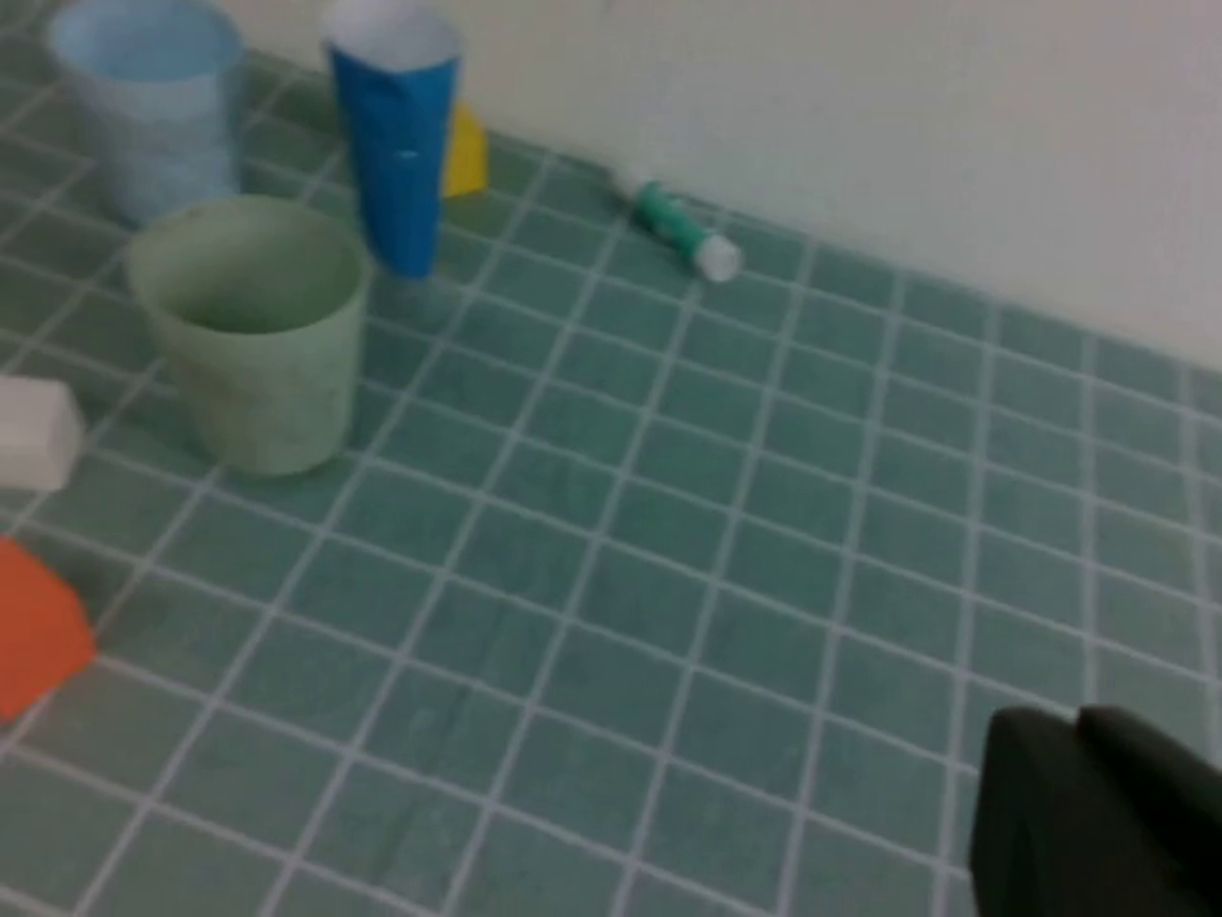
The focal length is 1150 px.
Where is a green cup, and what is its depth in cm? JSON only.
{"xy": [249, 285], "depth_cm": 45.1}
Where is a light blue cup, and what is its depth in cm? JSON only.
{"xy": [149, 67], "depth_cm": 51.7}
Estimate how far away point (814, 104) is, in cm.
57.6
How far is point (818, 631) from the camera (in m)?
0.449
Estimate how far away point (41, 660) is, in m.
0.366
